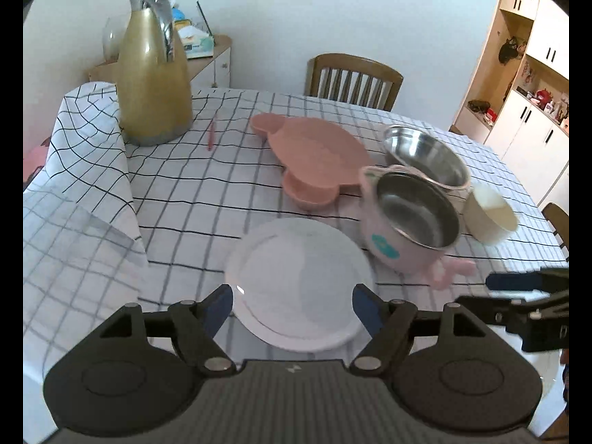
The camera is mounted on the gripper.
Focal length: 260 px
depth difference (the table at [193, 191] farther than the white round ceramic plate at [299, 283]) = 65 millimetres.
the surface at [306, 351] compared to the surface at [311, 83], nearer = The surface at [306, 351].
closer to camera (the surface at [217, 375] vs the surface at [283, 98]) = The surface at [217, 375].
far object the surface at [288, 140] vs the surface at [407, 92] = The surface at [407, 92].
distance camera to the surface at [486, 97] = 2174 millimetres.
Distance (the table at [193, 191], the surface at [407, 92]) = 1272 millimetres.
